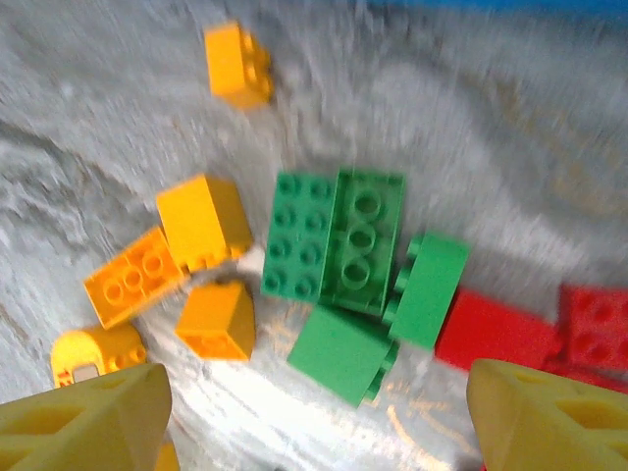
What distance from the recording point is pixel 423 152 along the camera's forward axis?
191mm

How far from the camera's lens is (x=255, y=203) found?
0.713 ft

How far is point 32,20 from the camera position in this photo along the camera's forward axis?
265mm

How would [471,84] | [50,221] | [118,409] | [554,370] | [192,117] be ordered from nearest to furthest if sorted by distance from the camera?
[118,409], [554,370], [471,84], [192,117], [50,221]

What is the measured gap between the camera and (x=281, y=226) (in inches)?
7.46

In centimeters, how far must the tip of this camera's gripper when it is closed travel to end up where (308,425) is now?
13.5

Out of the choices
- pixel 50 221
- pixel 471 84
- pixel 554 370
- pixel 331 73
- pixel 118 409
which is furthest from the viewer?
pixel 50 221

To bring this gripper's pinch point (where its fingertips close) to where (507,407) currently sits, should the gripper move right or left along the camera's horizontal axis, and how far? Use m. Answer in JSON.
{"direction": "right", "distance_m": 0.038}

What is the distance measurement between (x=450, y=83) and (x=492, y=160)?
0.140ft

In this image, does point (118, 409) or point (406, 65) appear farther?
point (406, 65)

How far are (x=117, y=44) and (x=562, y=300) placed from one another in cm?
29.2

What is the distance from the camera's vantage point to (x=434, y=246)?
0.159 metres

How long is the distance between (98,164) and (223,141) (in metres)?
0.093

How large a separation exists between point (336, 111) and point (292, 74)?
3.3cm

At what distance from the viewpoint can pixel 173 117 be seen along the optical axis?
23.3 centimetres

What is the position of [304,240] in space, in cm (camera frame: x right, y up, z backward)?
(-0.5, -0.2, -18.8)

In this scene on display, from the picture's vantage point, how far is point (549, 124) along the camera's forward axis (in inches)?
6.88

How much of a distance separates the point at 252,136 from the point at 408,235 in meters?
0.103

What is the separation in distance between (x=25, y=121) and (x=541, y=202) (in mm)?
330

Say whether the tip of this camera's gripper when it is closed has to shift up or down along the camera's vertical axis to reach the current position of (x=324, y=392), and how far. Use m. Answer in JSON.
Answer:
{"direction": "down", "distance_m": 0.049}

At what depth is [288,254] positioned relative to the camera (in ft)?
0.626

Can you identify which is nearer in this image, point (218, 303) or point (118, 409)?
point (118, 409)

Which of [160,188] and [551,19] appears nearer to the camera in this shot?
[551,19]

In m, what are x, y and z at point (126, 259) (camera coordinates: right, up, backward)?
(-0.109, -0.014, -0.220)

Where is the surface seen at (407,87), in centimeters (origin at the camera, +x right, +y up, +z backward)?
(4.7, 7.5, -19.3)

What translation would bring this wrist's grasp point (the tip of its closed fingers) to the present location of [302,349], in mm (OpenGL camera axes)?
(-7, -17, -83)

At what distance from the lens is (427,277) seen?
0.526 ft
